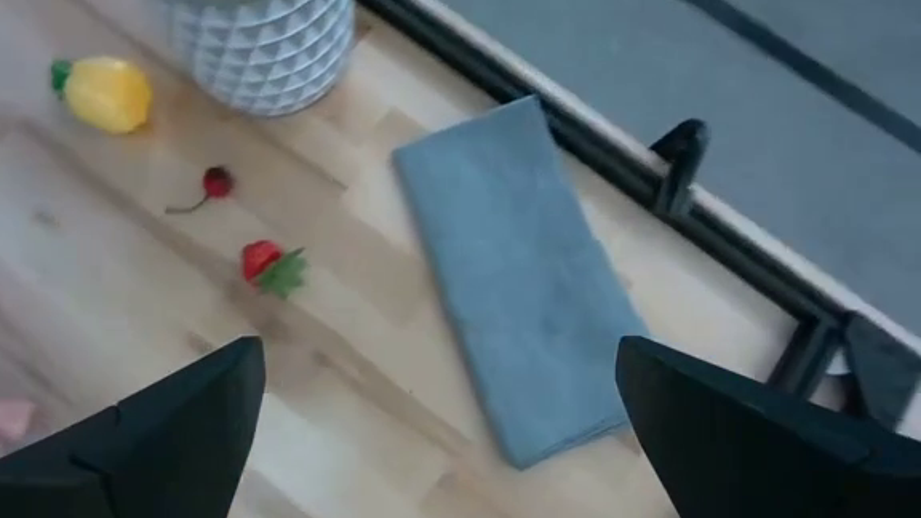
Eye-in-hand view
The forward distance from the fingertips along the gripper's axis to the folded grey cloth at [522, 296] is 24.2 cm.
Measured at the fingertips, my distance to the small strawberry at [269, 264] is 25.4 cm.
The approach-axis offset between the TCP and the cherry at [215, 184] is 26.4 cm.
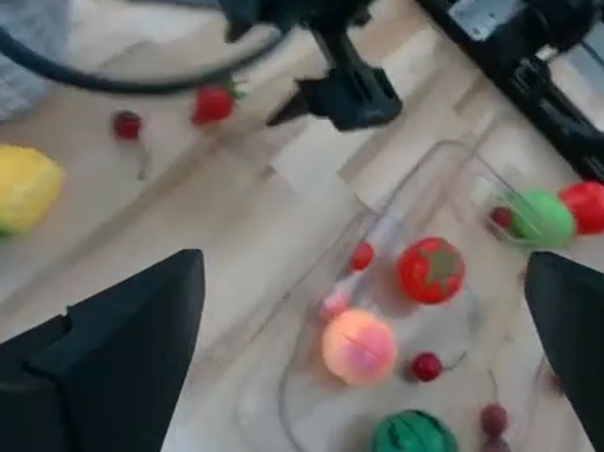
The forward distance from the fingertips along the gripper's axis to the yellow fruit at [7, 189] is 17.8 cm.
